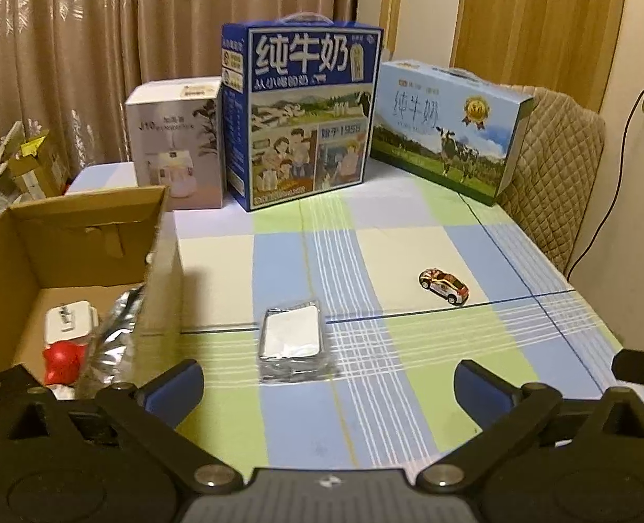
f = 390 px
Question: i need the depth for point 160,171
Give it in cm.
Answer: 53.9 cm

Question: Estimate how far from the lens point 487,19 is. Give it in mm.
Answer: 655 mm

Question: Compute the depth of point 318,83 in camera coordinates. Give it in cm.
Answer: 52.3 cm

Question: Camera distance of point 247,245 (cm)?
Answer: 52.9 cm

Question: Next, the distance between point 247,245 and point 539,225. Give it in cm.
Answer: 78.6 cm

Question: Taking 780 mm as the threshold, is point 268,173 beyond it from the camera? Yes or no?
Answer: no

